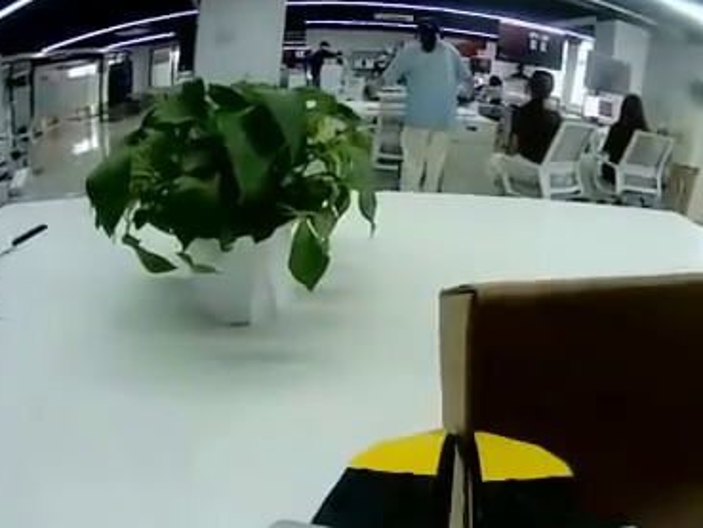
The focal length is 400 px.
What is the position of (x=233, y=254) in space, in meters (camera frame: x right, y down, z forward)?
(-0.133, -0.009, 0.435)

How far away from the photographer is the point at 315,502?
0.935ft

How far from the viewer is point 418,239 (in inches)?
29.31

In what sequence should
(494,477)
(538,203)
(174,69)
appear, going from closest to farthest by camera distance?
(494,477) → (538,203) → (174,69)

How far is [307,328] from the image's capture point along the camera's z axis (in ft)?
1.638

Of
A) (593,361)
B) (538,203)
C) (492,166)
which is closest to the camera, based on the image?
(593,361)

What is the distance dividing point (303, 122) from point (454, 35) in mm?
5707

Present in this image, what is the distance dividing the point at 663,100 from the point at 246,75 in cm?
593.5

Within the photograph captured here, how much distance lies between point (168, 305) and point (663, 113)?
631.1cm

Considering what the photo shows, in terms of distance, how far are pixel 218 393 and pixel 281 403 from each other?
71 mm

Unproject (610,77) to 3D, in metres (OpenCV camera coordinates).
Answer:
(2.210, -1.698, 2.737)

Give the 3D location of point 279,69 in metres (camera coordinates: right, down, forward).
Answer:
(-1.134, -2.601, 5.038)

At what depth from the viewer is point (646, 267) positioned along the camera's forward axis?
0.624 meters

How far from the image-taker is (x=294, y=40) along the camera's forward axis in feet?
17.547

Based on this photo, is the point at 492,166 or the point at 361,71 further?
the point at 361,71

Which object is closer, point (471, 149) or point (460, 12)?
point (471, 149)

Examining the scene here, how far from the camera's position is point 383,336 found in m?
0.483

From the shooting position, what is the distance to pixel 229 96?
1.187ft

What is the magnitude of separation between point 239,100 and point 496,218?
660 mm

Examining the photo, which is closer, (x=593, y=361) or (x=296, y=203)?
(x=593, y=361)

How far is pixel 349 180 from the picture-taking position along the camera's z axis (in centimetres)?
46.5

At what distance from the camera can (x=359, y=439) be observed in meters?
0.345

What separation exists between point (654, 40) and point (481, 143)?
445.3 centimetres
